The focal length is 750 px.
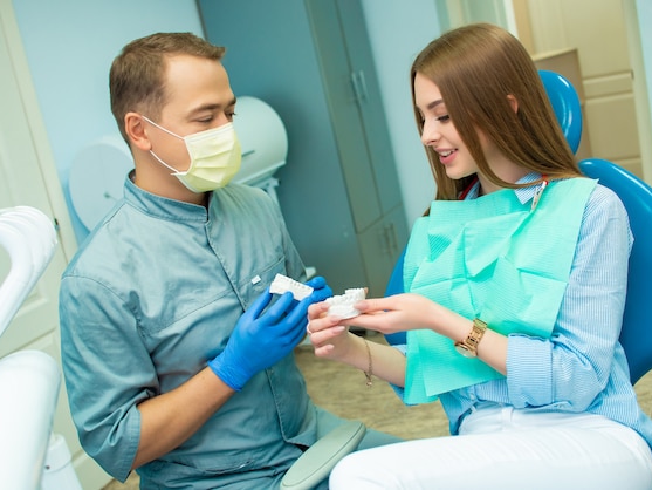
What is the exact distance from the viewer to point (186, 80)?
1398 mm

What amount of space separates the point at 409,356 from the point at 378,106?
9.81 feet

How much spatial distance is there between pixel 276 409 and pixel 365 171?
8.80 ft

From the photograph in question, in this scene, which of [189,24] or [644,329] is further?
[189,24]

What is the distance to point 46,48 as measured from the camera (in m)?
2.97

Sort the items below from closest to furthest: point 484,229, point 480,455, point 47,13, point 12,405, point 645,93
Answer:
point 12,405 < point 480,455 < point 484,229 < point 47,13 < point 645,93

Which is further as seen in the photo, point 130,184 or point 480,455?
point 130,184

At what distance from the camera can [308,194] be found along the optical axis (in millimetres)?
3883

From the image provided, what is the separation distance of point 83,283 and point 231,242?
301 mm

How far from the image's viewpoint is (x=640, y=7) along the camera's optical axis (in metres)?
3.46

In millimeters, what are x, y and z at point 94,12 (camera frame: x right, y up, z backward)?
(-995, 998, -3251)

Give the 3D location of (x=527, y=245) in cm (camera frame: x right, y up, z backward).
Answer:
(35, 0, -130)

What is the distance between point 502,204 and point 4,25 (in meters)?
2.11

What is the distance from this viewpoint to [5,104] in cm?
269

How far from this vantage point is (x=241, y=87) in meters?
3.92

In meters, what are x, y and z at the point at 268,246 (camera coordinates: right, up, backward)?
(-0.12, 0.00, -1.56)

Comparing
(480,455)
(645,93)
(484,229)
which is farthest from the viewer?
(645,93)

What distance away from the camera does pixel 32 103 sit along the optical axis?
9.19 feet

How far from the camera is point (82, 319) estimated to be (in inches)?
51.0

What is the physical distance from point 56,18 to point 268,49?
109cm

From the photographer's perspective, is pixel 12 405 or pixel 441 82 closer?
pixel 12 405

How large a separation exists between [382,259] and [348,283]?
0.29 metres

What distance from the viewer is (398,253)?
14.1 feet
